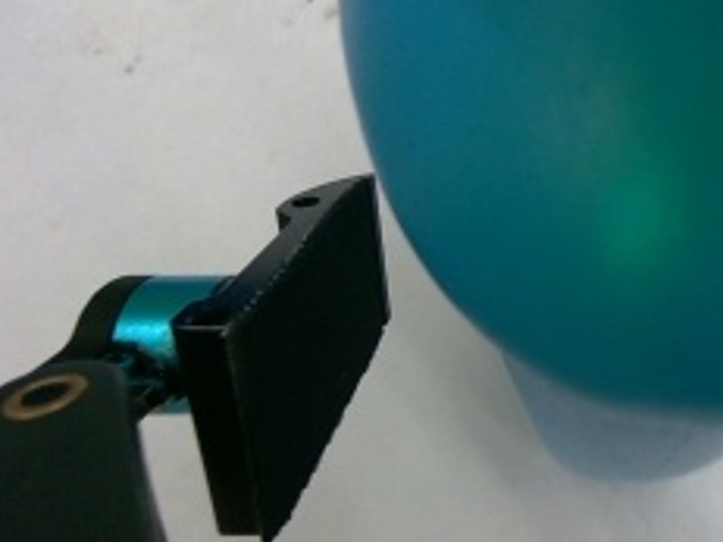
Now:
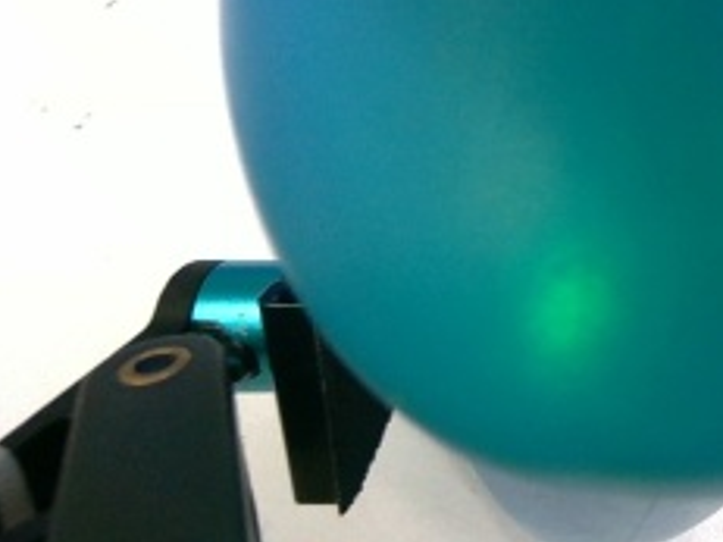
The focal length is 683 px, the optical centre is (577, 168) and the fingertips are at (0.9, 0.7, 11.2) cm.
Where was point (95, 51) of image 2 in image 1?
out of view
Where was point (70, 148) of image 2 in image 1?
[105, 95]
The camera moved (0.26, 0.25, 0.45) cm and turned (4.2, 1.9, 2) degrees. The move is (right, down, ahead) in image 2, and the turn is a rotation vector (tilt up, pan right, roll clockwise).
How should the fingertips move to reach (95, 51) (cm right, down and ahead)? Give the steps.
Match in image 1: out of view, so can't triangulate
Depth ~ 23.5 cm
Right of the camera ~ -16.8 cm
Down from the camera ~ -4.1 cm
From the fingertips = (right, down, depth) - fingertips = (-16.8, -4.1, 23.5) - (0.9, 0.7, 11.2) = (-17.7, -4.8, 12.3) cm
Between the fingers? no
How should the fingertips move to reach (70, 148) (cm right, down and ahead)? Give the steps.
Match in image 1: (105, 95)
Lens distortion: small, but the point shifts too little to triangulate reliably
Depth ~ 21.5 cm
Right of the camera ~ -16.2 cm
Down from the camera ~ -0.6 cm
From the fingertips = (right, down, depth) - fingertips = (-16.2, -0.6, 21.5) - (0.9, 0.7, 11.2) = (-17.1, -1.3, 10.3) cm
Between the fingers? no
